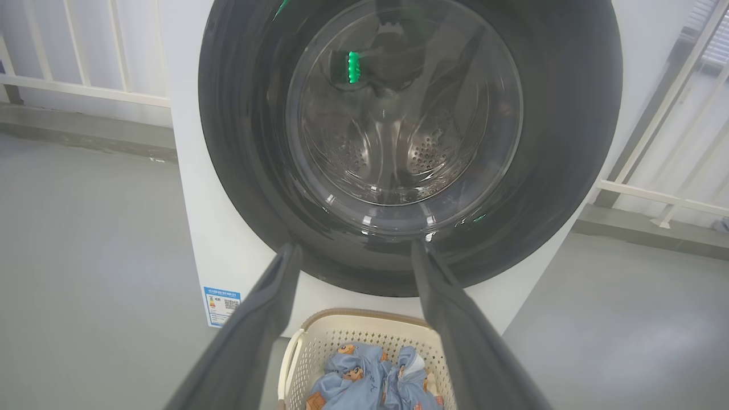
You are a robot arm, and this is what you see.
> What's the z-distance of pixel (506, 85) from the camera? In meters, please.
approx. 0.313 m
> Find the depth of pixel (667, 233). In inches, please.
approx. 45.9 in
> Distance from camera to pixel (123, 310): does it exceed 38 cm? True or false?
true
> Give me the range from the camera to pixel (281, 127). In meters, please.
approx. 0.357 m
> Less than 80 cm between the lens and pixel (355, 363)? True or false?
true
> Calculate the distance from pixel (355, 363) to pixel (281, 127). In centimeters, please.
approx. 38.9 cm
